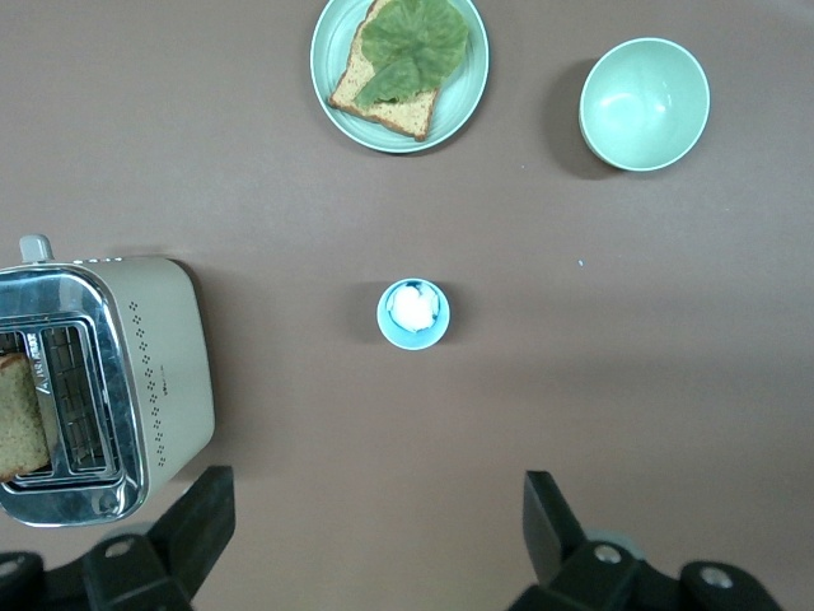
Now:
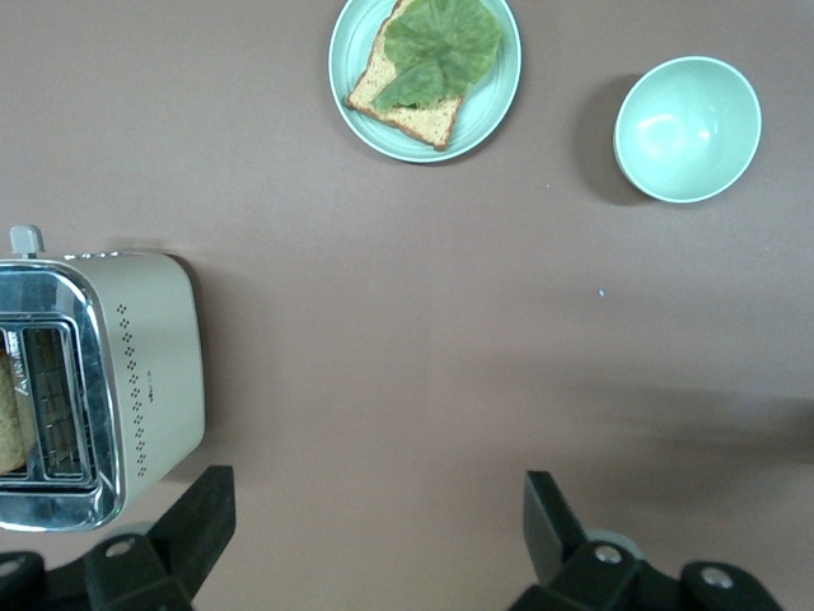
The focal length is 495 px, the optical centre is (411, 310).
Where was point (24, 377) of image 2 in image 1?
[45, 376]
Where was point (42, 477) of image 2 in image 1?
[67, 473]
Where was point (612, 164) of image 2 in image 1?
[580, 142]
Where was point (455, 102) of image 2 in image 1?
[431, 94]
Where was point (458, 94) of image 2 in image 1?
[433, 87]
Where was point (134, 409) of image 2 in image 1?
[151, 401]
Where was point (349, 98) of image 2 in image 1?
[332, 97]
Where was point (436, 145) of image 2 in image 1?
[417, 136]
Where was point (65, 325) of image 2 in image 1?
[82, 323]
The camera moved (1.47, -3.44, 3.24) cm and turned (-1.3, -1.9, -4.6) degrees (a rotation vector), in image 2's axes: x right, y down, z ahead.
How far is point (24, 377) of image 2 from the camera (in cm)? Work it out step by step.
In image 1: (45, 376)
Lens distortion: small
With the camera's turn undone = (45, 376) rotated by (1.3, 1.9, 4.6) degrees = (67, 335)
Shift in x = 67 − 24 = 43 px
Pixels from centre = 67 − 411 = -344 px
Depth = (focal length × move right − pixels from centre × move ahead) / shift = (495 × 1.47 − (-344) × 3.24) / 43 = (727.65 − (-1114.56)) / 43 = 1842.21 / 43 = 42.8 cm
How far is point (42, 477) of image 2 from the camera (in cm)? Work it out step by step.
In image 1: (67, 473)
Lens distortion: small
With the camera's turn undone = (67, 473) rotated by (1.3, 1.9, 4.6) degrees = (82, 431)
Shift in y = 431 − 477 = -46 px
Pixels from centre = 431 − 310 = 121 px
Depth = (focal length × move down − pixels from centre × move ahead) / shift = (495 × (-3.44) − 121 × 3.24) / (-46) = (-1702.8 − 392.04) / (-46) = -2094.84 / (-46) = 45.5 cm
